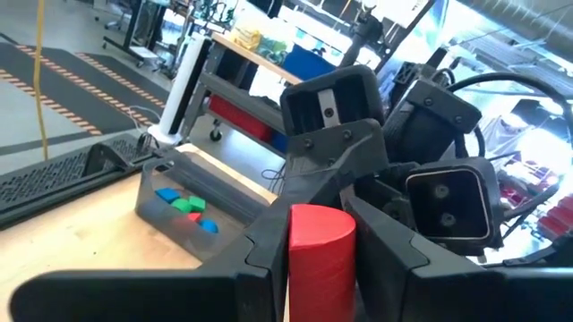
how far apart the surface at (x=112, y=190) and the red cylinder at (x=321, y=260)
(in centimetres) Approximately 50.1 centimetres.
How far apart, point to point, are the surface at (x=84, y=30) and the surface at (x=70, y=145)? (in centimetres) Approximately 295.0 centimetres.
Find the real distance, not the image one, between the surface at (x=16, y=99) and the surface at (x=175, y=230). (in centimetres) Approximately 221.8 centimetres.
How far apart, point to point, are the surface at (x=116, y=200) and the surface at (x=460, y=20)? (in centimetres) Approximately 457.6 centimetres.
What is the distance between the camera and the red cylinder at (x=321, y=260)? (in centimetres) Approximately 7.9 centimetres.
